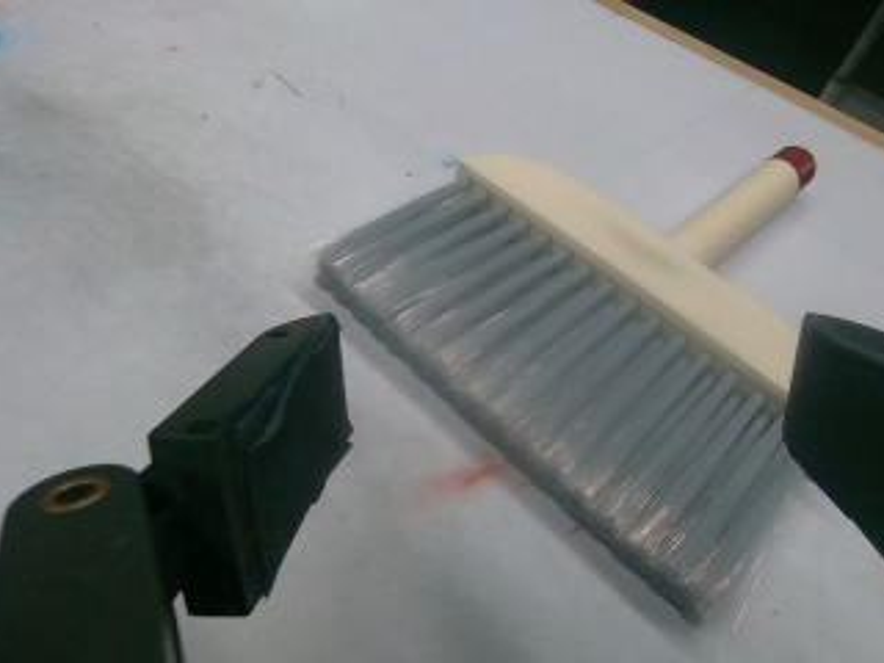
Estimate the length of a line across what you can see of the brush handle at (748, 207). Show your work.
Physical span: about 2.1 cm
Edges: (731, 186), (761, 223)
Span in the image = sqrt((761 - 731)^2 + (223 - 186)^2) = 48 px
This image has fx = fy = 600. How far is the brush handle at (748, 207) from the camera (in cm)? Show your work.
Depth = focal length * physical span / span in the image = 600 * 2.1 / 48 = 26.2 cm
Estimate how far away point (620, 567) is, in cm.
15.2
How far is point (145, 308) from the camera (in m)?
0.17
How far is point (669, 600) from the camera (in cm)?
14.8
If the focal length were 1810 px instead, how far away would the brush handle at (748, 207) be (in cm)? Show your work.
Depth = focal length * physical span / span in the image = 1810 * 2.1 / 48 = 79.2 cm
